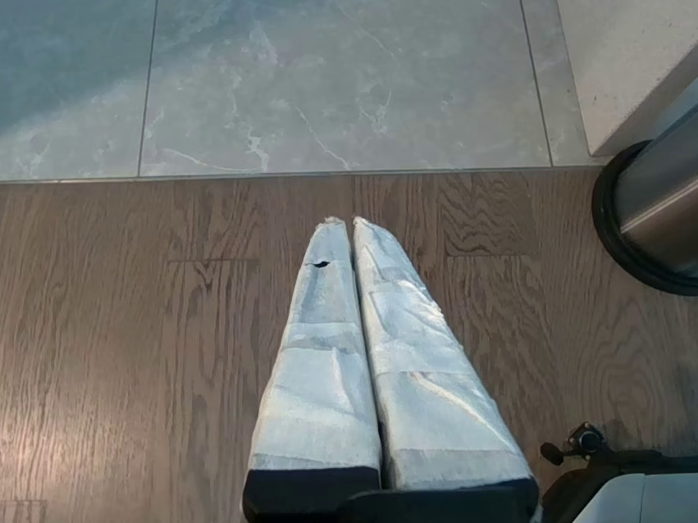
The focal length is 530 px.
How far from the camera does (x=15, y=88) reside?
2.659 ft

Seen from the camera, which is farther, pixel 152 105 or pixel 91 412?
pixel 152 105

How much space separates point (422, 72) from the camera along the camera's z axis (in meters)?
0.863

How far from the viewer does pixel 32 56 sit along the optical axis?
2.733 feet

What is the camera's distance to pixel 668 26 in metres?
0.637

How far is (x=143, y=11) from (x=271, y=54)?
0.238 m

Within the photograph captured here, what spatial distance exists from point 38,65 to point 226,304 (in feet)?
1.716

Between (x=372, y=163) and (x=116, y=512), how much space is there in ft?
1.916

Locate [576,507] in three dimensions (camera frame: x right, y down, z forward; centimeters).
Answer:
(17.8, 19.4, 43.4)

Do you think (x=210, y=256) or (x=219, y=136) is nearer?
(x=210, y=256)

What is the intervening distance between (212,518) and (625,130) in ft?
2.424

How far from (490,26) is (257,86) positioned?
15.70 inches

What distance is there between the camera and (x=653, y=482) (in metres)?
0.436

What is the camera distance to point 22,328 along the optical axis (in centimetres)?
68.8

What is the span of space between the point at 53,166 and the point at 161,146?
0.165 m

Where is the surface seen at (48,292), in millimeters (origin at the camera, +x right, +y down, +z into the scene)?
(-421, 43, 706)

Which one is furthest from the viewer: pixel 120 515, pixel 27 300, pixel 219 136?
pixel 219 136

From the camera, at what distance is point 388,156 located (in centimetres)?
80.9

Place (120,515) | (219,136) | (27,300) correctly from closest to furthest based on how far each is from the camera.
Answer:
(120,515) → (27,300) → (219,136)

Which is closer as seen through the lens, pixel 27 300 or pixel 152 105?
pixel 27 300

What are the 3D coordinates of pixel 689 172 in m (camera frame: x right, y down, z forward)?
(0.390, -0.103, 0.648)

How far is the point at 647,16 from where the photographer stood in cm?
67.8

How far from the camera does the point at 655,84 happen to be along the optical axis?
666 millimetres
